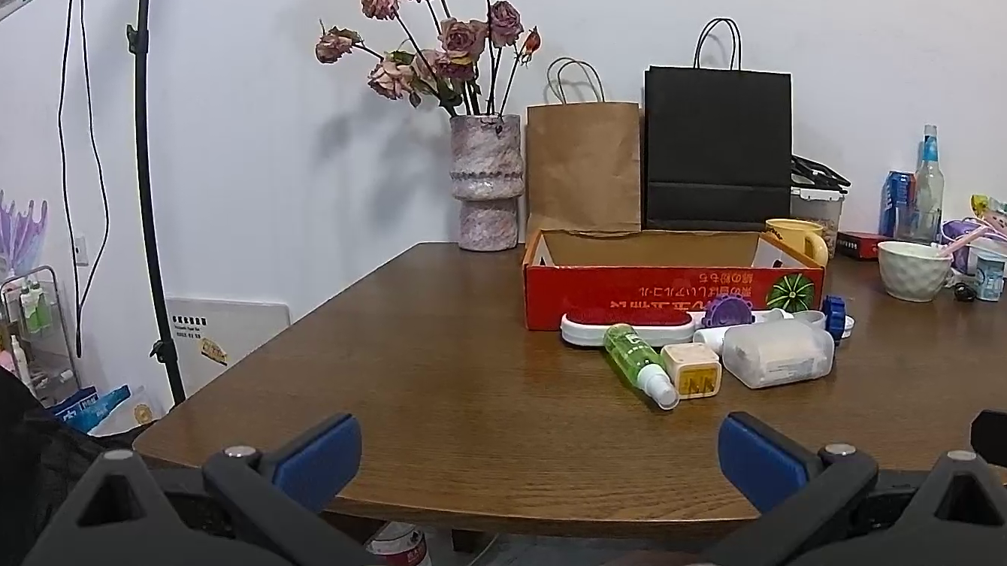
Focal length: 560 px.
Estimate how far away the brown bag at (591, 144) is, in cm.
103.2
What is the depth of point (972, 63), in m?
0.877
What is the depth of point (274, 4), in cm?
103.7
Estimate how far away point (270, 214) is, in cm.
115.9
